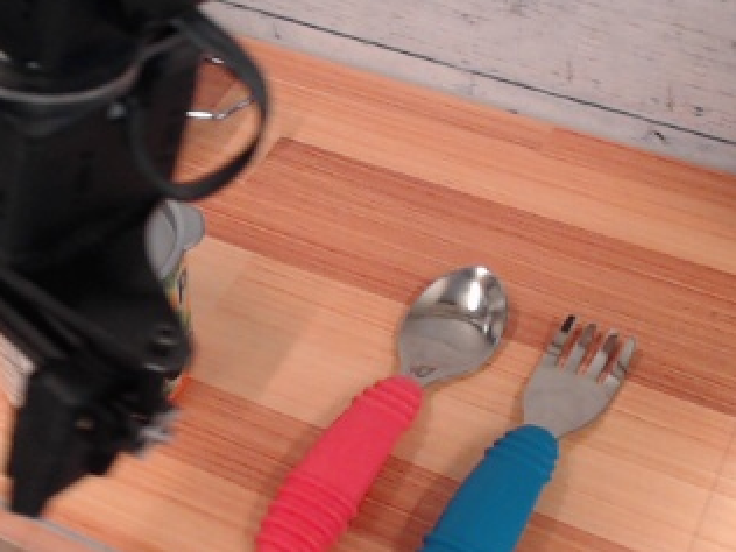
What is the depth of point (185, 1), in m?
0.25
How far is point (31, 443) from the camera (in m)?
0.29
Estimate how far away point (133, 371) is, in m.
0.29
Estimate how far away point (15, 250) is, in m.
0.28
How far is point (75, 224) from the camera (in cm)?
28.5
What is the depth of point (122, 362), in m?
0.28
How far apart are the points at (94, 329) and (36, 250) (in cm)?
2.1
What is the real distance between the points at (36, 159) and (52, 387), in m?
0.05
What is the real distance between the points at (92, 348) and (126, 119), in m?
0.05
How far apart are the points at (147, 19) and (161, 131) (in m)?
0.04
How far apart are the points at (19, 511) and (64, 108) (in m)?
0.10
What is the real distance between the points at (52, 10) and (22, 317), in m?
0.08
